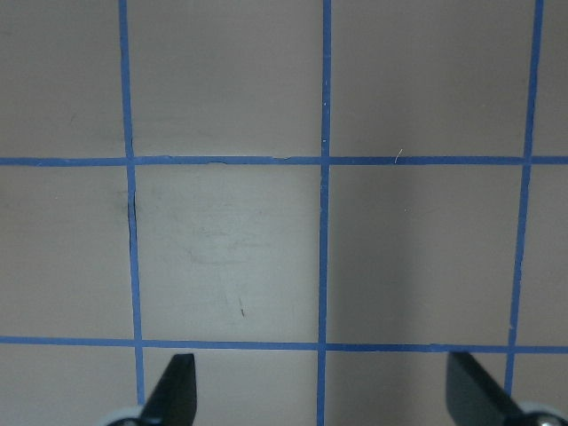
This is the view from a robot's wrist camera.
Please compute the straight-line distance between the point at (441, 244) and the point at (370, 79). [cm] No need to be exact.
about 22 cm

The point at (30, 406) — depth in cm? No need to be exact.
about 56 cm

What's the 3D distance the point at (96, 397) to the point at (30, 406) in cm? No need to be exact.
about 9 cm

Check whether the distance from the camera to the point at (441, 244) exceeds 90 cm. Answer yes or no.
no

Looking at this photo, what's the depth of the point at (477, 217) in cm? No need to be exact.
about 50 cm

